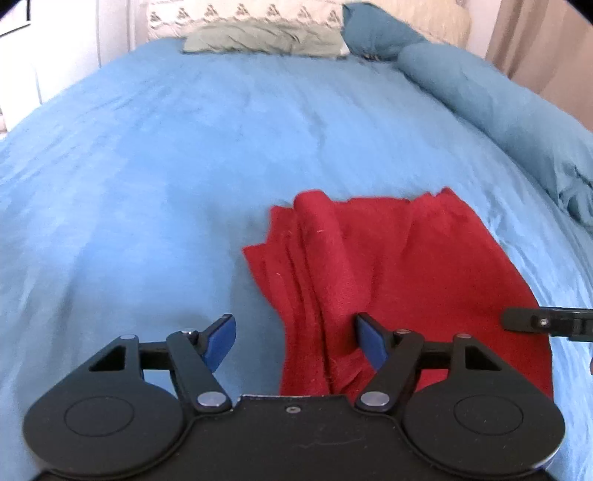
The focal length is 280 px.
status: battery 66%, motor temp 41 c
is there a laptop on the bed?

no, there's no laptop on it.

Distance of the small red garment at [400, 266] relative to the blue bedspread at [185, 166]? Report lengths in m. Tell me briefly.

That's roughly 0.235 meters.

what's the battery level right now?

66%

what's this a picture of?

it's a close view of a black gripper over a bed, with a folded red cloth item lying on the blue bedding.

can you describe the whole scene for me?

a bed with blue bedding fills most of the view, with pillows at the far end and a rolled-up blue bundle along the right side. a crumpled red piece of fabric lies near the front, right by a black gripper with blue pads on its fingers. there's a beige curtain in the back right and something white on the left.

